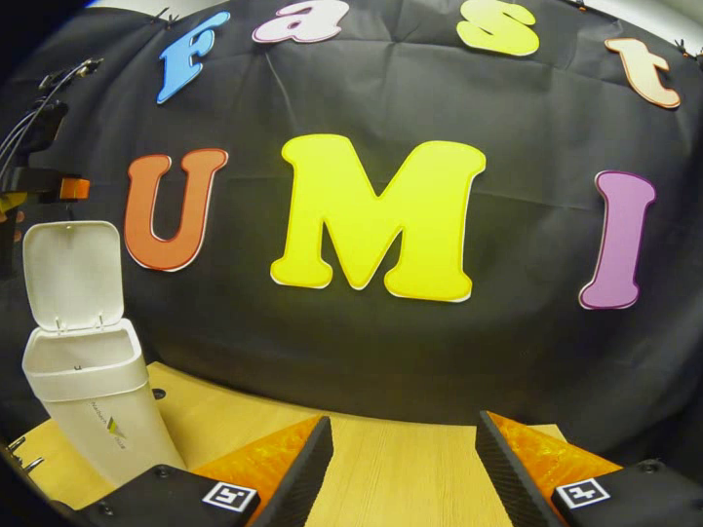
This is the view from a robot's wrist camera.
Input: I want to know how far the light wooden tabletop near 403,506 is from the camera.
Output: 362 millimeters
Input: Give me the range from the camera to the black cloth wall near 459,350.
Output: 534 millimeters
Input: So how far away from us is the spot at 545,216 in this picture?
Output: 459 millimeters
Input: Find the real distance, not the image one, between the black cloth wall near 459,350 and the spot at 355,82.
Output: 611 millimeters
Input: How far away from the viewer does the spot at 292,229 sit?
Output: 552 millimeters
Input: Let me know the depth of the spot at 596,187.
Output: 424 millimeters
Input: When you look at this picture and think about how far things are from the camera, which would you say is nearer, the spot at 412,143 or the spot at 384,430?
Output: the spot at 412,143
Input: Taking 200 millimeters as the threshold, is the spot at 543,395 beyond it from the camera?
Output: yes
